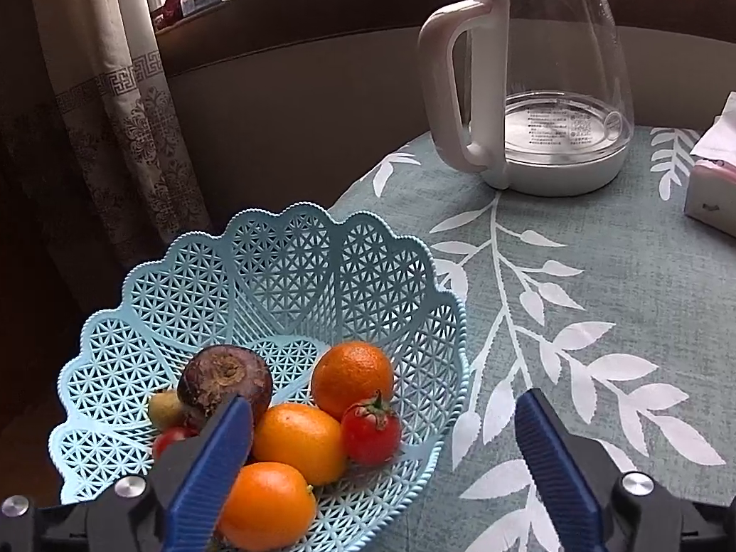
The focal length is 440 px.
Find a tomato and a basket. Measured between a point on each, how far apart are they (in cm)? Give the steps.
Tomato: at (368, 432), depth ≈ 16.8 cm
Basket: at (274, 266), depth ≈ 26.7 cm
Gap in the image plane ≈ 9.4 cm
Depth gap = 26.7 − 16.8 = 9.9 cm
Total distance = √(gap in the image plane² + depth gap²) = √(9.4² + 9.9²) = 13.7 cm
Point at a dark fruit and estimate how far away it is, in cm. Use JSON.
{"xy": [225, 380], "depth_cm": 17.3}
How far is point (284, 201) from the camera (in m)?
0.862
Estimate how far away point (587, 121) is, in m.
0.306
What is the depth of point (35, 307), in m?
1.279
